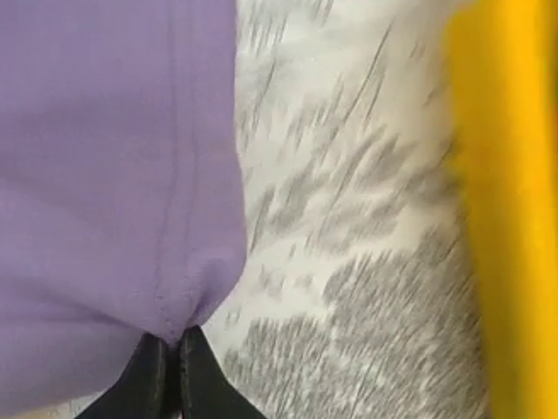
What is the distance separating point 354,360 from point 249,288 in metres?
0.053

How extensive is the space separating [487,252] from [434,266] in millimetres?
24

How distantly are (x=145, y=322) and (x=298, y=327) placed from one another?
9.8 cm

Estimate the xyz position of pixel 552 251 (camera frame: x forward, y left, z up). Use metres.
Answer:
(0.200, -0.076, -0.012)

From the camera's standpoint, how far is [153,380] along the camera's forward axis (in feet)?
0.350

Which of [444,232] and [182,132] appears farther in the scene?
[444,232]

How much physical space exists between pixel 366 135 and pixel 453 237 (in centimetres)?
5.4

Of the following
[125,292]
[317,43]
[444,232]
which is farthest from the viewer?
[444,232]

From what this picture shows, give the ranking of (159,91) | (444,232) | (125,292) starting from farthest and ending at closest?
(444,232), (159,91), (125,292)

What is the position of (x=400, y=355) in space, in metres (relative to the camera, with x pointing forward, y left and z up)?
(0.274, -0.048, -0.059)

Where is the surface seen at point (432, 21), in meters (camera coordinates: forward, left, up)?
(0.255, -0.054, 0.067)

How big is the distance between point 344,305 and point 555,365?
81mm

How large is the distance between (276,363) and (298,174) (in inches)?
2.92

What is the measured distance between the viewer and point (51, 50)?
0.653ft

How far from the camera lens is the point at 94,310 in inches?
7.34

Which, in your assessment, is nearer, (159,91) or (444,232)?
(159,91)

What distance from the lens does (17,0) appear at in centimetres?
19.8

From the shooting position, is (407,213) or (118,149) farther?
(407,213)

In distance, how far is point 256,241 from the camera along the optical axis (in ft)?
0.828

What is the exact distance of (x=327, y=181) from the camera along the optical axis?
10.05 inches

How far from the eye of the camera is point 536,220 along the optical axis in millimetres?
199

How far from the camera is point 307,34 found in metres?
0.245

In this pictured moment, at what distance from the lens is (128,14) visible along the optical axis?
0.669 ft
